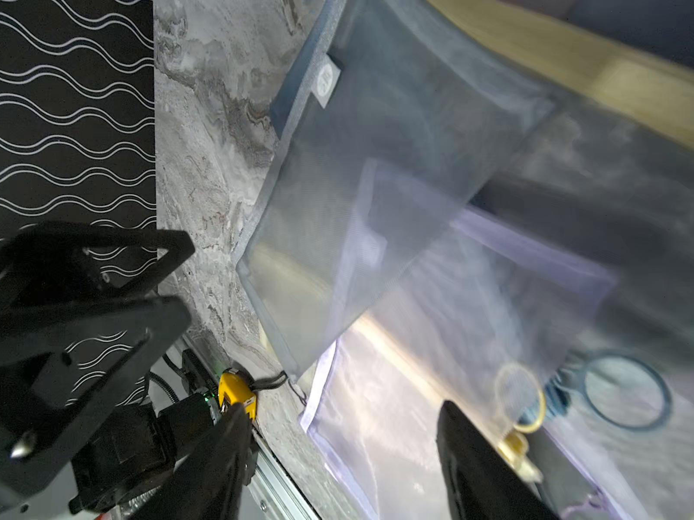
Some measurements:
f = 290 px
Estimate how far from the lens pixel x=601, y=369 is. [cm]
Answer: Roughly 12.2 cm.
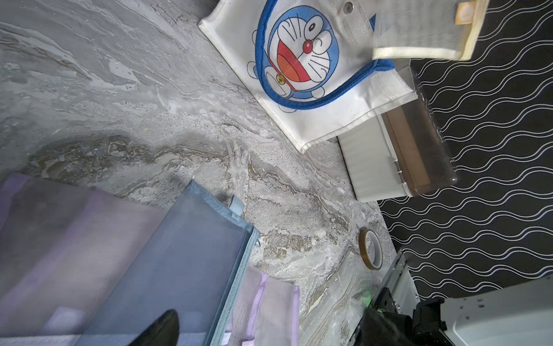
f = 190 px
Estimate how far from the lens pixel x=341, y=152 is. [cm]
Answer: Roughly 52.3 cm.
